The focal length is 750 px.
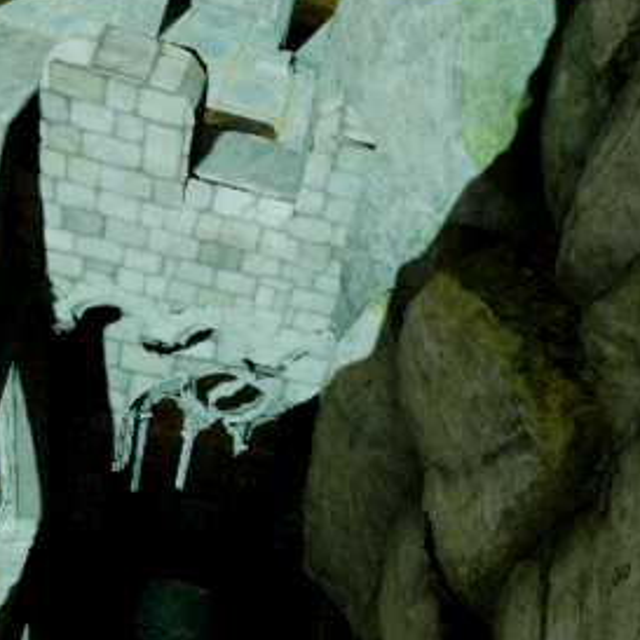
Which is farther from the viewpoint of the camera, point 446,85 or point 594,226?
point 446,85

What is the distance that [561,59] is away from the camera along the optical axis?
5.59 metres

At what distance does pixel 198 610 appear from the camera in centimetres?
2052

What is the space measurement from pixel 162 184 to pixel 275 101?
170 inches

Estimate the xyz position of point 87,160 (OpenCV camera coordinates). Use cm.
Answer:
(-219, -155, 724)

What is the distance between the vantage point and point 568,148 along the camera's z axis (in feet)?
18.4

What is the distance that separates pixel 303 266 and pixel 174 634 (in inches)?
593

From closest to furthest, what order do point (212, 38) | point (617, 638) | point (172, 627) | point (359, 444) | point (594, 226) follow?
1. point (617, 638)
2. point (594, 226)
3. point (359, 444)
4. point (212, 38)
5. point (172, 627)

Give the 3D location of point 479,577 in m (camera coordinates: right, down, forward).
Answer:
(1.18, 1.84, 5.63)

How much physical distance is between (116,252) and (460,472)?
4257 mm

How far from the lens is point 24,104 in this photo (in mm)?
6962

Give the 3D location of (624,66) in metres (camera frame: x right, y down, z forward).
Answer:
(2.02, -1.68, 4.64)

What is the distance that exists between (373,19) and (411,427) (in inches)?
141

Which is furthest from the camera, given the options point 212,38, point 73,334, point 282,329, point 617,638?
point 212,38

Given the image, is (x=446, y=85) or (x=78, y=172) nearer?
(x=446, y=85)

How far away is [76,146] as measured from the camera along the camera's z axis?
713 cm

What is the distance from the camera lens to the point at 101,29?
6.72 m

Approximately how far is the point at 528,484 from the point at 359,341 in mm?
2194

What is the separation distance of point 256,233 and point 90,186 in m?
1.67

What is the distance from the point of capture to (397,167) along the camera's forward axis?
6.59m

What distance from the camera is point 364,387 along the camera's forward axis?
695 cm

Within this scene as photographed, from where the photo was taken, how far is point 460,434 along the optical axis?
5.92m

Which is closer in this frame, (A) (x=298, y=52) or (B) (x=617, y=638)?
(B) (x=617, y=638)
